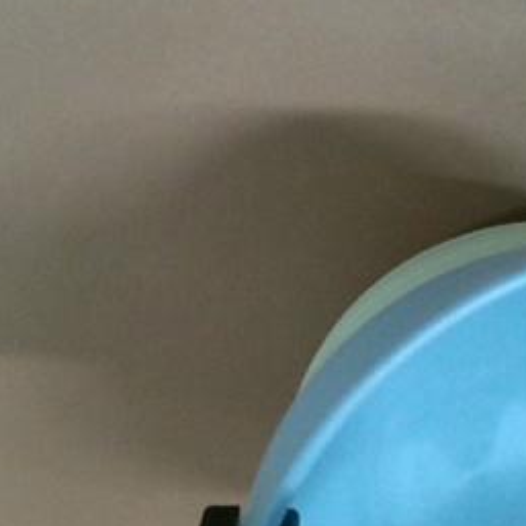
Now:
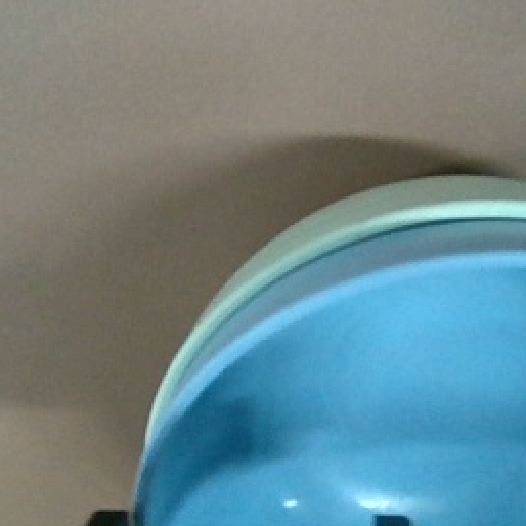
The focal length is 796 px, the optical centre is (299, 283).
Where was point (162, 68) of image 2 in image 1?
[251, 94]
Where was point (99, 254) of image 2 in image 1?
[178, 260]
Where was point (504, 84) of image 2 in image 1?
out of view
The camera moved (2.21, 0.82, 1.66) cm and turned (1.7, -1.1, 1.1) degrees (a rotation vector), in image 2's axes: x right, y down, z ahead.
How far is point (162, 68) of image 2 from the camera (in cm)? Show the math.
In image 1: (251, 94)
Lens distortion: small
Corrected for the turn = (251, 94) rotated by (-1.7, 1.1, -1.1) degrees = (263, 120)
Disparity in x = 263 - 162 = 101 px
Pixels from centre = 263 - 299 = -36 px
Depth = (focal length × move right - pixels from centre × move ahead) / disparity = (796 × 2.21 - (-36) × 1.66) / 101 = (1759.16 - (-59.76)) / 101 = 1818.92 / 101 = 18.0 cm
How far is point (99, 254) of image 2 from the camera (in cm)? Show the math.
In image 1: (178, 260)
Lens distortion: small
Corrected for the turn = (178, 260) rotated by (-1.7, 1.1, -1.1) degrees = (193, 286)
Disparity in x = 193 - 99 = 94 px
Pixels from centre = 193 - 299 = -106 px
Depth = (focal length × move right - pixels from centre × move ahead) / disparity = (796 × 2.21 - (-106) × 1.66) / 94 = (1759.16 - (-175.96)) / 94 = 1935.12 / 94 = 20.6 cm
